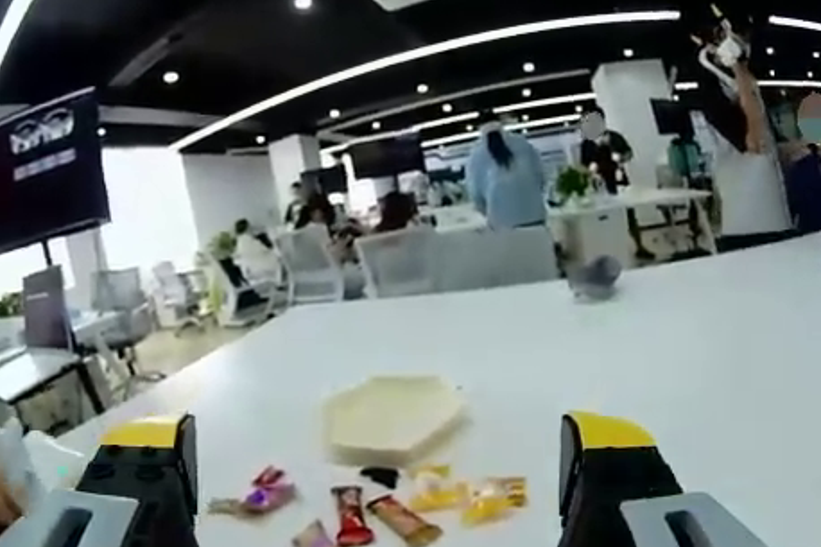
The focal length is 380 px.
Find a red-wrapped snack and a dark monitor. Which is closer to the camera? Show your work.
Red-wrapped snack: at (355, 533), depth ≈ 30.0 cm
Dark monitor: at (379, 158), depth ≈ 311.0 cm
Depths: 30.0 < 311.0
Answer: red-wrapped snack
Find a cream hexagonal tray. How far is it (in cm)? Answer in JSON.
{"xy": [382, 422], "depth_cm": 51.8}
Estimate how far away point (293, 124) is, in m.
5.752
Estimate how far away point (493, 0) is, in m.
3.071
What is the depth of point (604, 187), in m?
2.797
